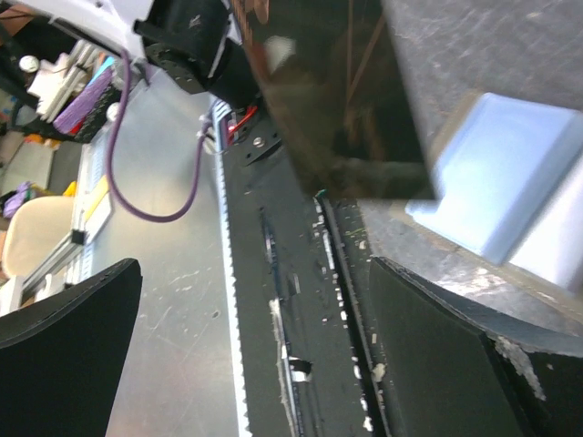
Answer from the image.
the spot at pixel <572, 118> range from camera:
23.3 cm
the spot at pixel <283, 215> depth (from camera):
37.6 cm
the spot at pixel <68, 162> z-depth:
371.4 cm
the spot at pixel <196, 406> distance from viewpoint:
37.6 cm
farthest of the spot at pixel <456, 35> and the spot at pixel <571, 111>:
the spot at pixel <456, 35>
